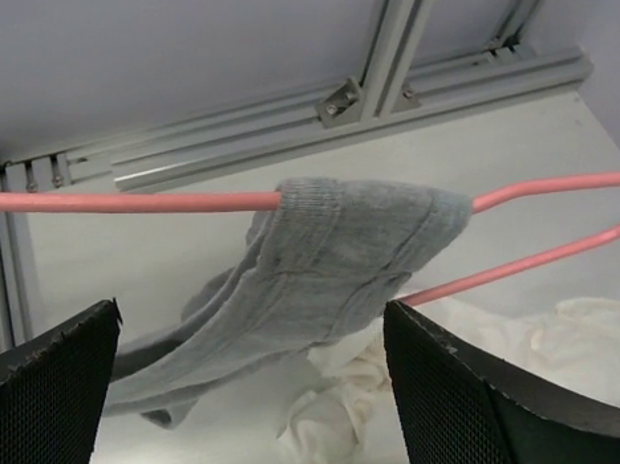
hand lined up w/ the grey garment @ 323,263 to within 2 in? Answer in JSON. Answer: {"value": true}
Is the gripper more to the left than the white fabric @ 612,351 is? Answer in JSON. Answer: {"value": true}
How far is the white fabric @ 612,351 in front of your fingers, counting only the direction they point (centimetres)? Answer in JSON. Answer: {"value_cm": 13.6}
